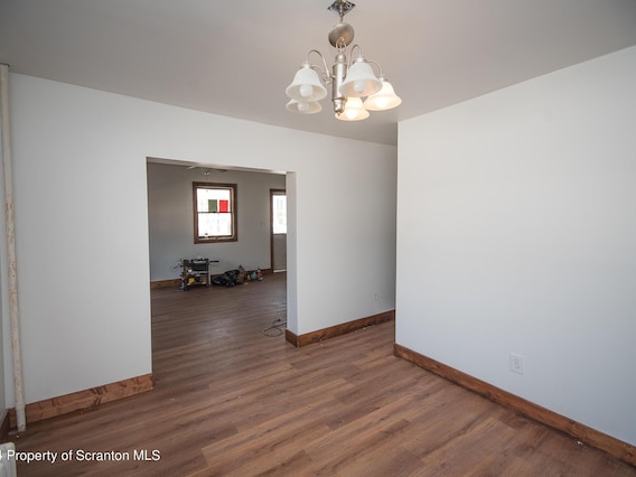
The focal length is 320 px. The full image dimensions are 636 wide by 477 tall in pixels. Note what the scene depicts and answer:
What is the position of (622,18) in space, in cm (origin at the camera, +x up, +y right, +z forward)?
(108, 150, 156)

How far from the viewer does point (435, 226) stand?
9.80ft

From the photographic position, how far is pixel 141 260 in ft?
8.69

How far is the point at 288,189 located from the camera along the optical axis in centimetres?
366

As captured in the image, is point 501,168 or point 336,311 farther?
point 336,311

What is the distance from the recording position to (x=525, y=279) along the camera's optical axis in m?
2.35

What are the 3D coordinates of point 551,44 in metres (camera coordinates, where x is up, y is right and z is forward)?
(1.10, 1.32, 1.79)

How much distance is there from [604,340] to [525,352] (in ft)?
1.61

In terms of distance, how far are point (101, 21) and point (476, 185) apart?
8.82 ft

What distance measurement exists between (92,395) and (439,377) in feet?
9.53

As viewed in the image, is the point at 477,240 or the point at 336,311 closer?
the point at 477,240

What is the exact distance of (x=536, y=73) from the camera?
2167 mm

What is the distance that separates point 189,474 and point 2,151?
235 centimetres

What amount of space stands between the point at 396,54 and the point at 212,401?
2.82 meters

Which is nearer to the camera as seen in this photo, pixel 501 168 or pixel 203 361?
pixel 501 168

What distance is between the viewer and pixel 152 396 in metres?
2.62

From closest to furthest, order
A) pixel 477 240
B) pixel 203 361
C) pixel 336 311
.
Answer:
pixel 477 240, pixel 203 361, pixel 336 311

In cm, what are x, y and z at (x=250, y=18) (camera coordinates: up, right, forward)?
(107, -33, 154)

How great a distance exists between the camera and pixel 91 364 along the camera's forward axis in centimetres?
247

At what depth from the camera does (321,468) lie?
6.09 feet

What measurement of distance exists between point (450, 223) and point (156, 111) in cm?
272

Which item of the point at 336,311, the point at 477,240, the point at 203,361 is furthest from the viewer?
the point at 336,311

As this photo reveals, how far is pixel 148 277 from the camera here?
2.69m
